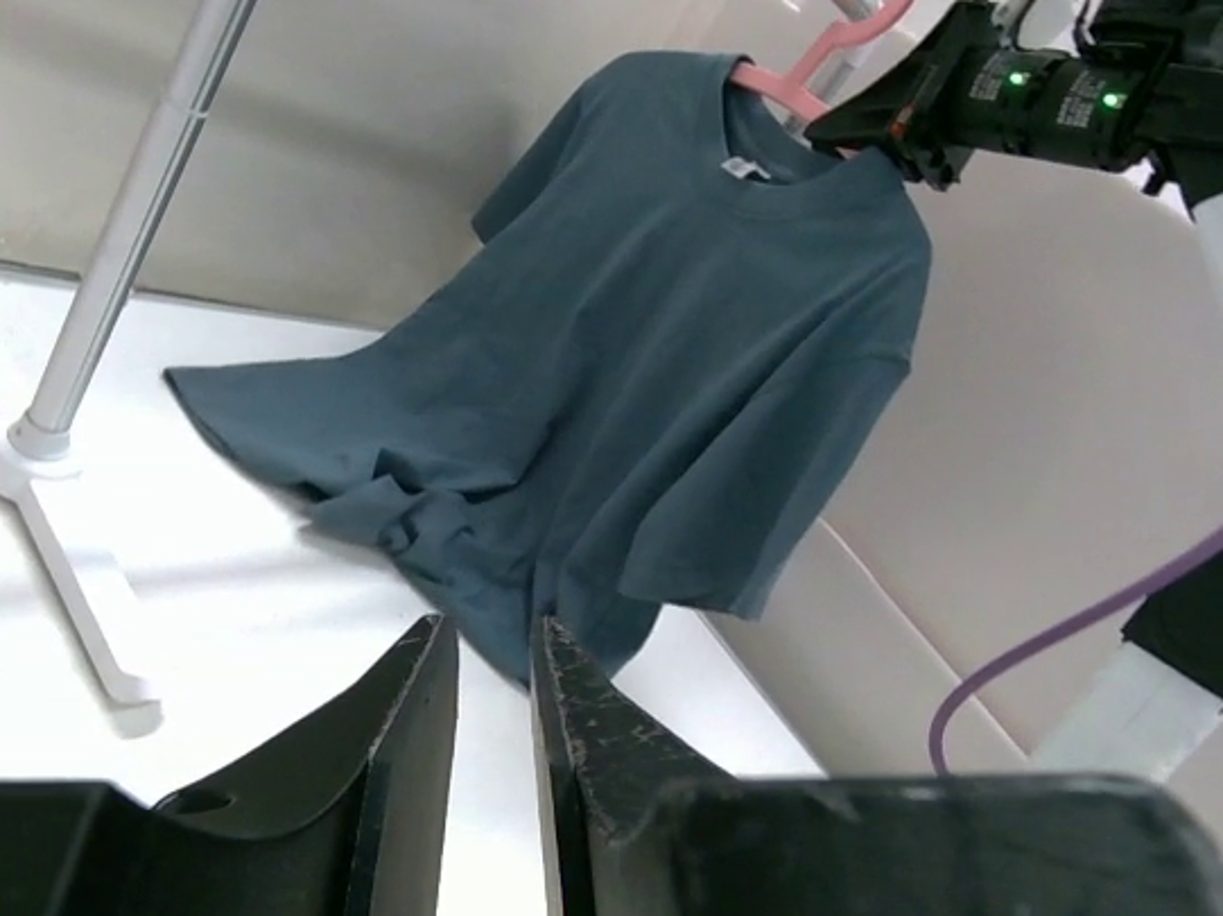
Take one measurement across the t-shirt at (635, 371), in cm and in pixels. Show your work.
Real size: about 44.8 cm
Endpoints: (381, 549), (902, 186)
Apparent size = sqrt((902 - 381)^2 + (549 - 186)^2) = 635 px
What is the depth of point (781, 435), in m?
0.58
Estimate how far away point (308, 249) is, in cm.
85.7
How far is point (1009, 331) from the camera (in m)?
0.77
